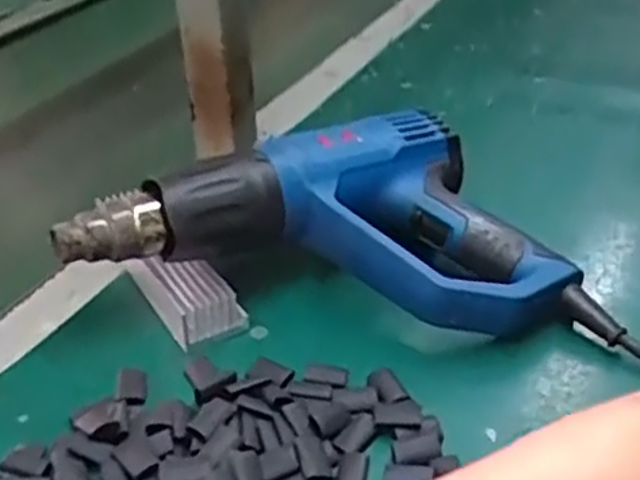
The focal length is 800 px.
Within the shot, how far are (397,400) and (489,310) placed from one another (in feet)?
0.259

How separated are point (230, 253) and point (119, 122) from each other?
355mm

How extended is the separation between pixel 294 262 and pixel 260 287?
1.06 inches

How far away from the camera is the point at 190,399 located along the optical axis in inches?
17.41

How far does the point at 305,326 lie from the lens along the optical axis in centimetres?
49.8

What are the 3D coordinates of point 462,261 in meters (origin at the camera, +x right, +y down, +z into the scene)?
(0.094, 0.014, 0.521)

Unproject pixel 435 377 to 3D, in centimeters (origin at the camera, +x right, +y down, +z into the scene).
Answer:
(6.7, 8.0, 45.9)

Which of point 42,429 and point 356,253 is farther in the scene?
point 356,253

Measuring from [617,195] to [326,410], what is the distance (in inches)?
16.50

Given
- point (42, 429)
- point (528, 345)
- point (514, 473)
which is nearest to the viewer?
point (514, 473)

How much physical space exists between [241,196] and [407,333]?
131mm

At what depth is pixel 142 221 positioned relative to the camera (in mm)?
465

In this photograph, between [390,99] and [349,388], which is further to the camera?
[390,99]

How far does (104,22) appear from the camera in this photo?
48.50 inches

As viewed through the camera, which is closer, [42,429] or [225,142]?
[42,429]

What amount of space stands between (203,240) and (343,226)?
0.279 ft

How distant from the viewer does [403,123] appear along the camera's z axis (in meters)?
0.549

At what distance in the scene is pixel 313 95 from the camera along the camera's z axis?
2.912 feet

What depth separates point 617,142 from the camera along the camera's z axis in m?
0.677

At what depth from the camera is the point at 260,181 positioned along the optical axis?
0.489 meters

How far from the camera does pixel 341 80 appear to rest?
2.742ft

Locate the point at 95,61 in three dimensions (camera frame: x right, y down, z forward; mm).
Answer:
(-358, -285, 1277)

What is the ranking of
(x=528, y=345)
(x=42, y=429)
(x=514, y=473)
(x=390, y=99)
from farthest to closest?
(x=390, y=99) > (x=528, y=345) > (x=42, y=429) > (x=514, y=473)
